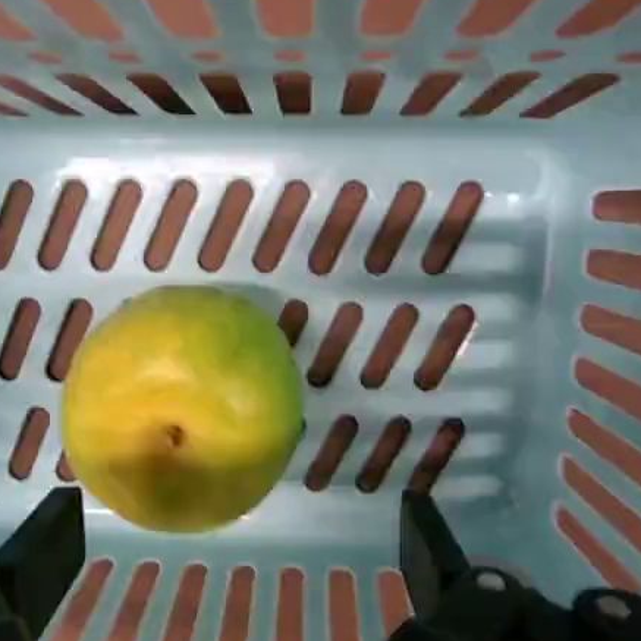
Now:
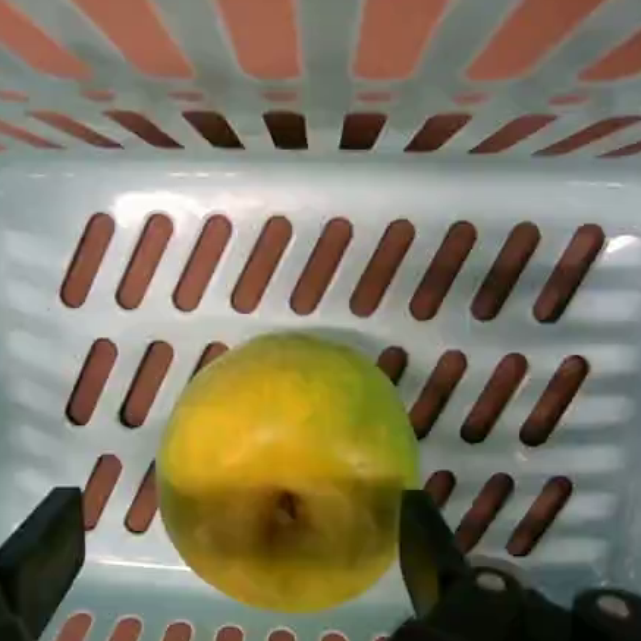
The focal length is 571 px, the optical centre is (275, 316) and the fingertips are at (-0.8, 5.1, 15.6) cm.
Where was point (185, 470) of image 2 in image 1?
[88, 413]
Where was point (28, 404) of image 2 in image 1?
out of view
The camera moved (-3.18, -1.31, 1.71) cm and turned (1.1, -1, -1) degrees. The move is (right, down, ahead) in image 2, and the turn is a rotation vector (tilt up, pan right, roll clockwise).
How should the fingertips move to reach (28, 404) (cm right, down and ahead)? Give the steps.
Same point in image 1: out of view, so can't triangulate
Depth ≈ 22.5 cm
Right of the camera = (x − centre x) × depth ÷ focal length = (28 − 275) × 22.5 ÷ 571 = -9.7 cm
Down from the camera = (y − centre y) × depth ÷ focal length = (404 − 316) × 22.5 ÷ 571 = 3.5 cm
Offset = (right, down, depth) − fingertips = (-9.7, 3.5, 22.5) − (-0.8, 5.1, 15.6) = (-8.9, -1.6, 6.9) cm
Is that point where the fingertips would close? no
